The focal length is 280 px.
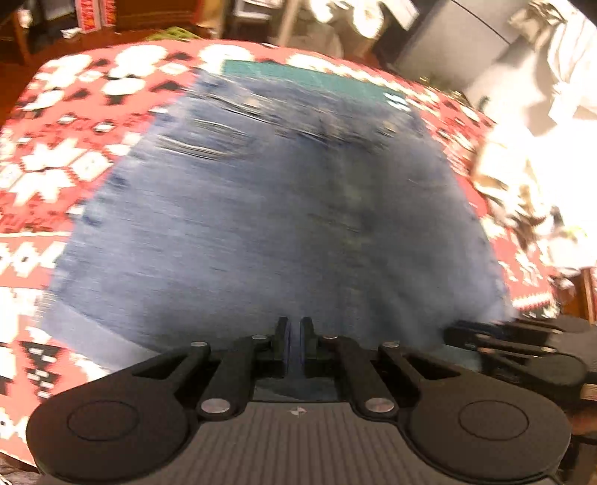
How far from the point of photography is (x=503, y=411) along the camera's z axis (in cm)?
4.7

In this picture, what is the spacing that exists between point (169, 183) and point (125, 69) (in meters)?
0.230

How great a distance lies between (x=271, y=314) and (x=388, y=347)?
0.458ft

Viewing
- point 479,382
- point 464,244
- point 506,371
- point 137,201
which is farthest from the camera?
point 464,244

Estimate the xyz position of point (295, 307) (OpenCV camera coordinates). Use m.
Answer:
(-0.002, 0.038, 0.226)

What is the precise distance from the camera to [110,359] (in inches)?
6.81

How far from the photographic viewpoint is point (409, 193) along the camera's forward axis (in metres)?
0.299

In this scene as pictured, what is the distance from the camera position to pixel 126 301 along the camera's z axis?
19.0cm

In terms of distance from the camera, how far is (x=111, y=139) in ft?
0.748

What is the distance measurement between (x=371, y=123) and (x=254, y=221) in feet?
0.696

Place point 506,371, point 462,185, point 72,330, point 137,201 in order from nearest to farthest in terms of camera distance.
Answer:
point 506,371 < point 72,330 < point 137,201 < point 462,185

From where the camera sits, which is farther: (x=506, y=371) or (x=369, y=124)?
(x=369, y=124)

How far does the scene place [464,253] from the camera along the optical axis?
303 millimetres

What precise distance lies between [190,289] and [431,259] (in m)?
0.243

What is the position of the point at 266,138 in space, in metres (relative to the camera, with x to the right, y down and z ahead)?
(-0.032, -0.124, 0.262)

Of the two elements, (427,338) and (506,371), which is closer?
(506,371)

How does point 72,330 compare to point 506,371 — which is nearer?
point 506,371

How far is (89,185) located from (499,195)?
541mm

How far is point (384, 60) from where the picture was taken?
125.3 cm

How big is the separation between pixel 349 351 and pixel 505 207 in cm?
40.8

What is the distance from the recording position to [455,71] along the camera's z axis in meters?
1.161

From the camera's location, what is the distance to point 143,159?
0.737ft

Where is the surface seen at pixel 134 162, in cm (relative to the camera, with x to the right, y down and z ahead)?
(-15.7, -9.5, 22.2)
